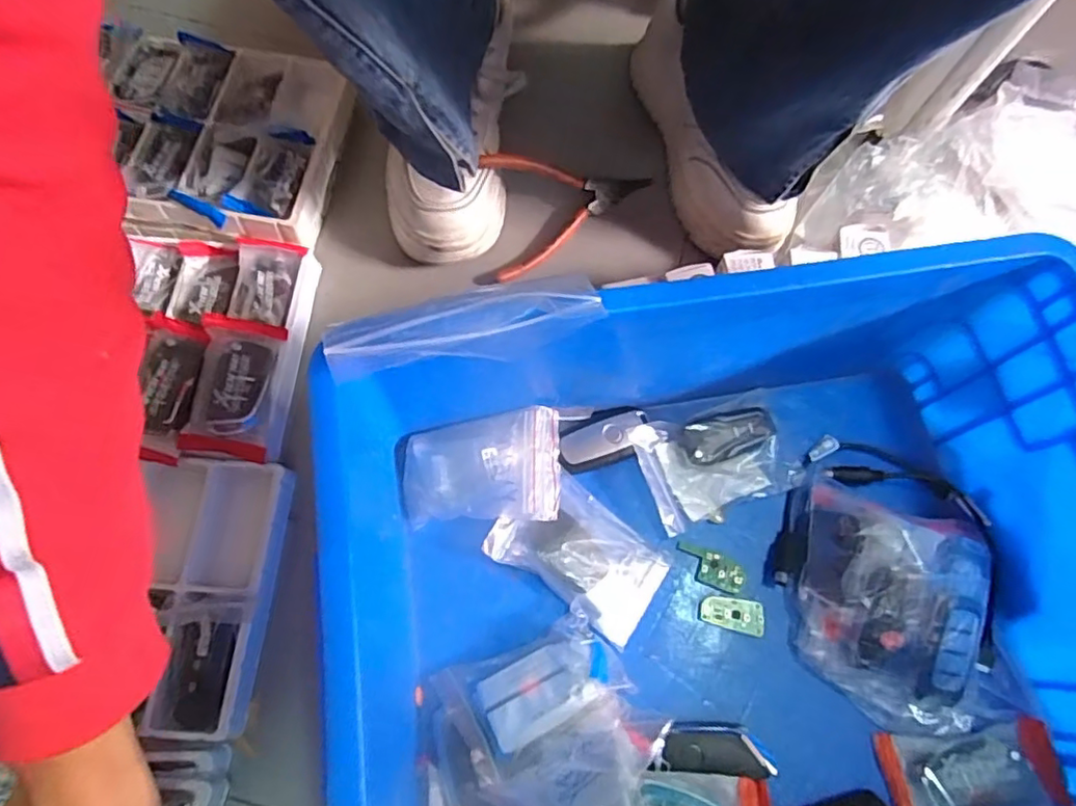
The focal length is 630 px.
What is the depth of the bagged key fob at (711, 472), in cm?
45.0
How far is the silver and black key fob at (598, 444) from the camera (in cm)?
45.6
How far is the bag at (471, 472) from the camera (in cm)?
42.9
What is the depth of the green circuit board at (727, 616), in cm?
42.3
